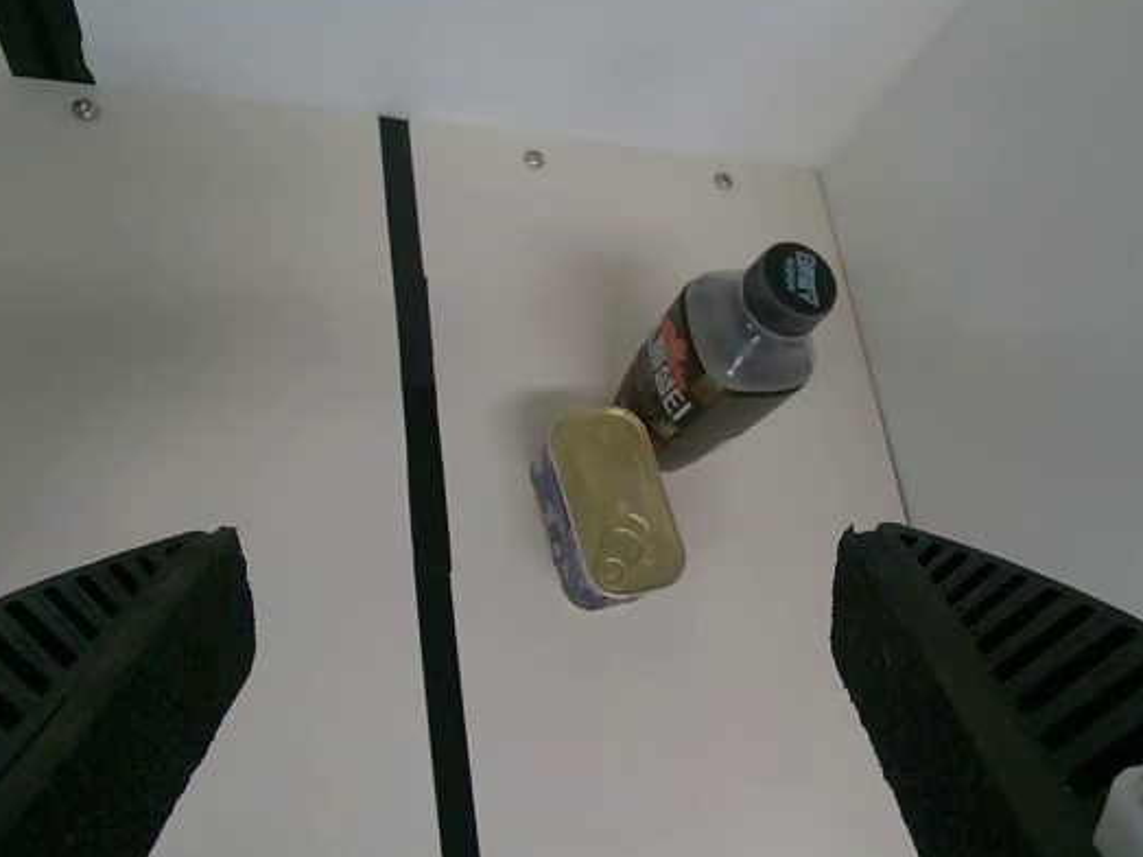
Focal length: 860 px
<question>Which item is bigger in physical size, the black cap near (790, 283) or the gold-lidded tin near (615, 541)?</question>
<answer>the gold-lidded tin</answer>
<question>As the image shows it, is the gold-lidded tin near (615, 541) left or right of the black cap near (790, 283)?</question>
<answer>left</answer>
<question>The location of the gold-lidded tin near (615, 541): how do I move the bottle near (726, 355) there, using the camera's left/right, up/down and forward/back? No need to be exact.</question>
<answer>left 2 inches; down 3 inches; forward 1 inch</answer>
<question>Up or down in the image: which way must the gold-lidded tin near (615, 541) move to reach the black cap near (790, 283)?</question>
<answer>up</answer>
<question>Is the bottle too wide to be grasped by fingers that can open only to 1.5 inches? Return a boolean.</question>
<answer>true</answer>
